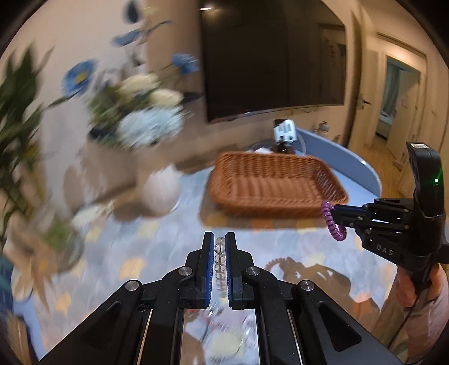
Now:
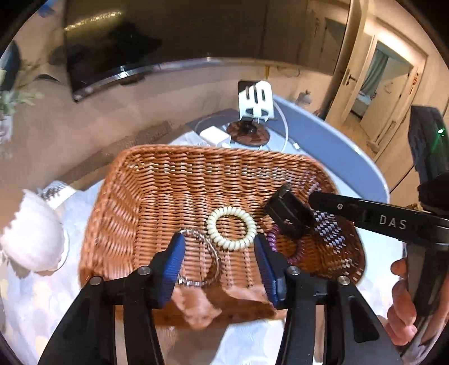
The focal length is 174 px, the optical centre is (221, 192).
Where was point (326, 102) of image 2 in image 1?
[348, 128]
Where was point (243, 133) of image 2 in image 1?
[280, 151]
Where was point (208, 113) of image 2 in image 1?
[257, 141]
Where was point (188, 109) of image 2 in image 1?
[245, 138]
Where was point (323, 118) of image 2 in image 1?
[347, 144]
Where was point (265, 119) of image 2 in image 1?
[291, 142]
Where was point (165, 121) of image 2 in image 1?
[234, 144]
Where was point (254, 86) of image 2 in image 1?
[283, 122]
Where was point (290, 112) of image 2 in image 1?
[308, 137]
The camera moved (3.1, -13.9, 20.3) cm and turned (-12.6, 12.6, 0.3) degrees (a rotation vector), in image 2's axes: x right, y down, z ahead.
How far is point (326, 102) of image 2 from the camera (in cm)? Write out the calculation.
Same point in image 1: (348, 128)
Lens distortion: too large to triangulate
Depth ≈ 119.2 cm
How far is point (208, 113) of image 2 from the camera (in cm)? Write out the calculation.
Same point in image 1: (257, 141)
Lens distortion: too large to triangulate
Depth ≈ 38.7 cm
